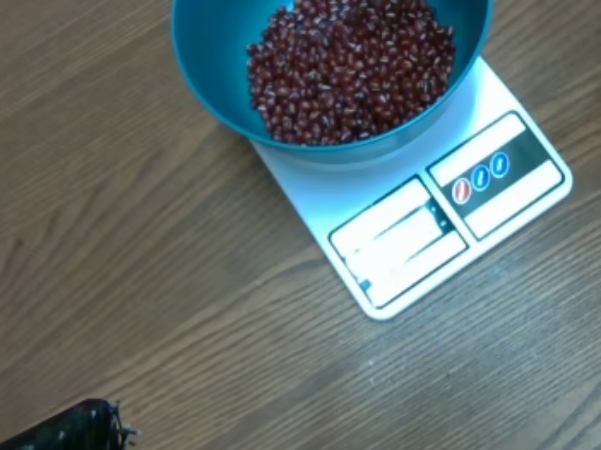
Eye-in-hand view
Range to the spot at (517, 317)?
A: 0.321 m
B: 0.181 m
A
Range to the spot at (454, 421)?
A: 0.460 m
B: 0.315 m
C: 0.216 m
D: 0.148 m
B
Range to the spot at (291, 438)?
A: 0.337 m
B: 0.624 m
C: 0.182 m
A
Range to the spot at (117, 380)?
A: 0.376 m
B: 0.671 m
A
